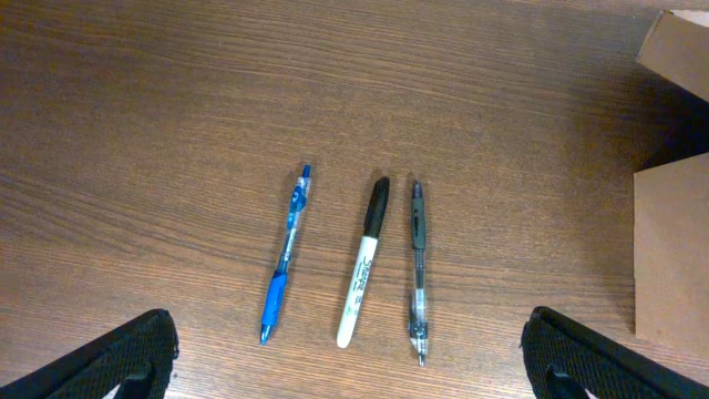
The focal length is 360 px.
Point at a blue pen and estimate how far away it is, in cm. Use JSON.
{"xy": [274, 298], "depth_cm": 27.6}
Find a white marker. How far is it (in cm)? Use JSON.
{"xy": [380, 194], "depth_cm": 28.8}
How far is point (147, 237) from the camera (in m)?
0.29
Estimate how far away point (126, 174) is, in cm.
30.0
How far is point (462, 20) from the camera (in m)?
0.32
